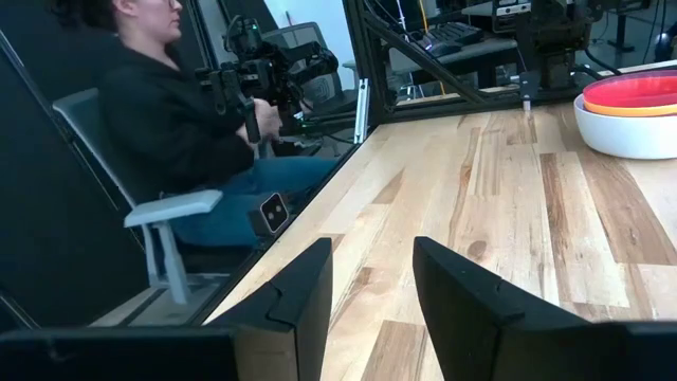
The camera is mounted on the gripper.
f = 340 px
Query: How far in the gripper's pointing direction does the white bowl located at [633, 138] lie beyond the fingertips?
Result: 29.6 cm
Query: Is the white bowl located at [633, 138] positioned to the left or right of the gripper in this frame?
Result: right
